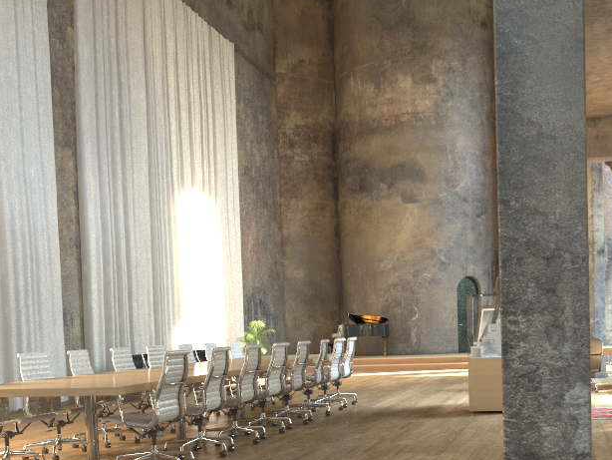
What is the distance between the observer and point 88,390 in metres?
6.82

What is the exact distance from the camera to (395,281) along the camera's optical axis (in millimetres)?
26071

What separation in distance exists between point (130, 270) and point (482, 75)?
46.5ft

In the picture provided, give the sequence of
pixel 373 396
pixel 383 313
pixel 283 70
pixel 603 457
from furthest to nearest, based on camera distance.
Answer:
pixel 283 70
pixel 383 313
pixel 373 396
pixel 603 457

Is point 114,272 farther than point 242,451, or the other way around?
point 114,272

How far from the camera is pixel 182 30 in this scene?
21.1 meters

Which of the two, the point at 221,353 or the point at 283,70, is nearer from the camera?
the point at 221,353

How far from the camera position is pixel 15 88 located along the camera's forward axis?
1451 cm

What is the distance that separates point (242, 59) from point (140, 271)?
9253 millimetres

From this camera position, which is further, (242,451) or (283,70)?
(283,70)

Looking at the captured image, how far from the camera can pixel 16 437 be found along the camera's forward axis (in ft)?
33.8

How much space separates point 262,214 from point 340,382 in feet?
42.7

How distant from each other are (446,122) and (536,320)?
2246cm

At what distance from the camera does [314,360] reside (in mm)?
11938

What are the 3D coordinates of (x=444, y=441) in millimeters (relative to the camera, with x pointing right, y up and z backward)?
(1368, -2077, -8446)

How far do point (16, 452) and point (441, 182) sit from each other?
19925mm

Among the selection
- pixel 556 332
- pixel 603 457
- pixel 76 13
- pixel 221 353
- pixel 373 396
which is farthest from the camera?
pixel 76 13

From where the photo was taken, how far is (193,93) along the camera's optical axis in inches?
840

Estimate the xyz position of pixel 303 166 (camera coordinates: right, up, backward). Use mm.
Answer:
(-61, 1926, -27934)

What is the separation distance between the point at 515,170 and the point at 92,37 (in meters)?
13.7

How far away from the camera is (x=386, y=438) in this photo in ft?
29.1

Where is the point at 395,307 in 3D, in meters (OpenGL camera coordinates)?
(2.65, -2.29, -26.00)

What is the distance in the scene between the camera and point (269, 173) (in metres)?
26.8
